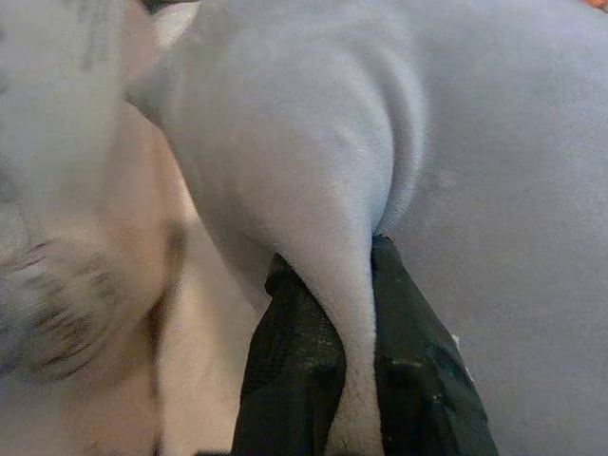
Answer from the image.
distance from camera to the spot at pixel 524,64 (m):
0.114
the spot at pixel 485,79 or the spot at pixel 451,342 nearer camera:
spot at pixel 451,342
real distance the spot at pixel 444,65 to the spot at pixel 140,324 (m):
0.247
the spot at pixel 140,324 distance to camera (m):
0.268
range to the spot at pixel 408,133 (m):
0.099
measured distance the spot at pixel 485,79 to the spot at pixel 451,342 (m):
0.085
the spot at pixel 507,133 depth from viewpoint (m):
0.105
